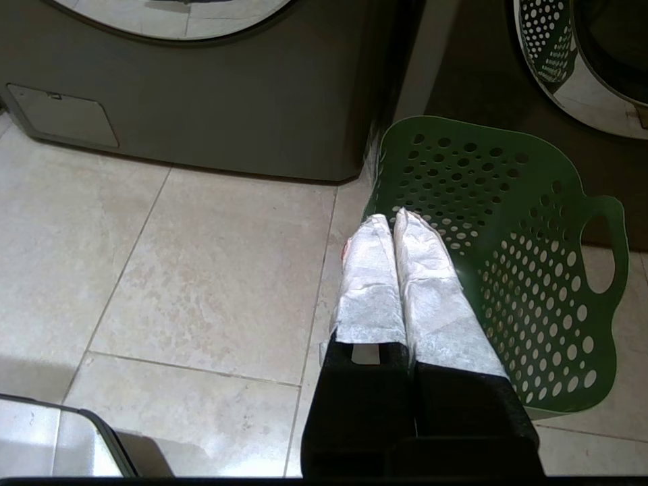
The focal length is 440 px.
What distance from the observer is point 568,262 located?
54.3 centimetres

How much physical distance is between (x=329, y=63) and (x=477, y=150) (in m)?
0.257

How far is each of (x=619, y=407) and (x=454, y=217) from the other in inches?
17.14

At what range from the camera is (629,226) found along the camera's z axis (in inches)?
31.93

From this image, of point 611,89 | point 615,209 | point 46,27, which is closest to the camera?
point 615,209

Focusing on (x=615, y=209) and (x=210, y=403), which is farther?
(x=210, y=403)

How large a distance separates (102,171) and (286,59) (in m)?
0.448

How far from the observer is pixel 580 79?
1.827 feet

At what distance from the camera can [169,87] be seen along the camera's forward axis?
0.715m

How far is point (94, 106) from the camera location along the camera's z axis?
30.32 inches

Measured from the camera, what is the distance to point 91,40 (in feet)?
2.167

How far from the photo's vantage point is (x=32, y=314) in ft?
2.320

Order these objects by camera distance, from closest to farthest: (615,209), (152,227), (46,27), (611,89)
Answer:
(615,209) → (611,89) → (46,27) → (152,227)

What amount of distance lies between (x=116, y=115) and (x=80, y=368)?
0.424 meters

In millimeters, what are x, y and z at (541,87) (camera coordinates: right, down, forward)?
(303, -217, 581)

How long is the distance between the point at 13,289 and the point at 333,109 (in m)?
0.591

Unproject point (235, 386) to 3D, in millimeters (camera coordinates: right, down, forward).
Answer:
(-134, 219, 673)

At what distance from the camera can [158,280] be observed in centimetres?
75.6

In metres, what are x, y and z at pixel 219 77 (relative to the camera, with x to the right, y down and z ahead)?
(-0.162, -0.258, 0.690)

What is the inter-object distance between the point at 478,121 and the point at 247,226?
449 millimetres

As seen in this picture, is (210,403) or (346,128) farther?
(346,128)

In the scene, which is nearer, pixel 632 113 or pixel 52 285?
pixel 632 113

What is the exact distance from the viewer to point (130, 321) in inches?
28.14
